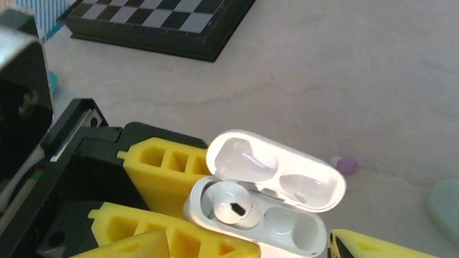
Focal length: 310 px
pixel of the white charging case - (266, 215)
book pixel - not found
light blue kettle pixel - no light blue kettle in this image
